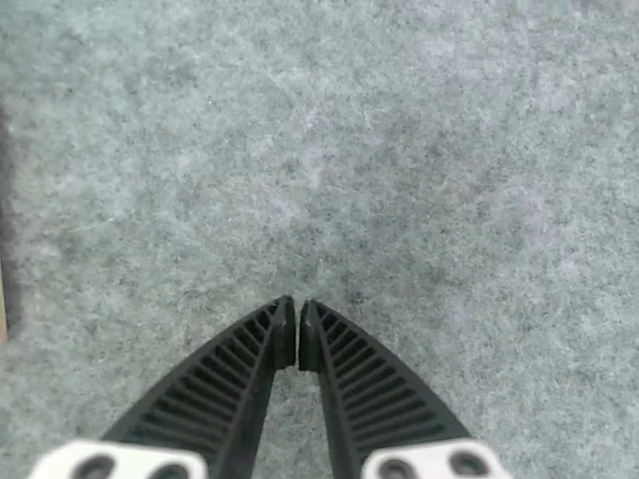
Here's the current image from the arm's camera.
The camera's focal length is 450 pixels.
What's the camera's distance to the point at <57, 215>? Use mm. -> 158 mm
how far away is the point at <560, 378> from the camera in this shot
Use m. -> 0.171 m
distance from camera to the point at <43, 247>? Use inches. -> 6.1 in
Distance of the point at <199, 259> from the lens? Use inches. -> 6.3 in
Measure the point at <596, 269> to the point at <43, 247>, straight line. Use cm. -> 20.9 cm
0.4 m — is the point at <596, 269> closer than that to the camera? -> yes
